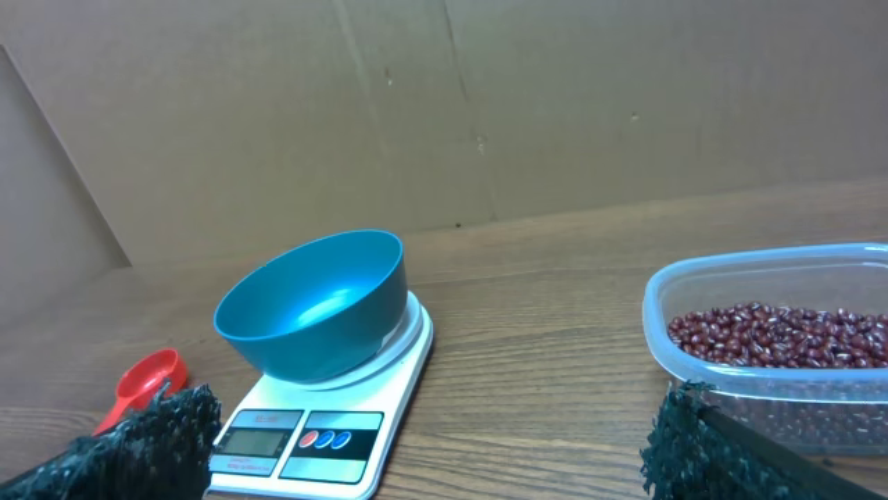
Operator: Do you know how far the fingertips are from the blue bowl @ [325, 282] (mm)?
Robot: approx. 390 millimeters
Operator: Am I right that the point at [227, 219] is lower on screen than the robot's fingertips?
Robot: no
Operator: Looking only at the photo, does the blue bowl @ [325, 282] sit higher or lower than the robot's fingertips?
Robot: higher
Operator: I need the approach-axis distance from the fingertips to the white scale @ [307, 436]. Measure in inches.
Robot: approx. 6.9 inches
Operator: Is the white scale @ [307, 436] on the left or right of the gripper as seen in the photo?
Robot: left
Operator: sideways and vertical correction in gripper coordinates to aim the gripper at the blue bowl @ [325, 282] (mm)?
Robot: 121 millimeters to the left, 155 millimeters down
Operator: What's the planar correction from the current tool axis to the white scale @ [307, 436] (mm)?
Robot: 101 millimeters to the left, 198 millimeters down
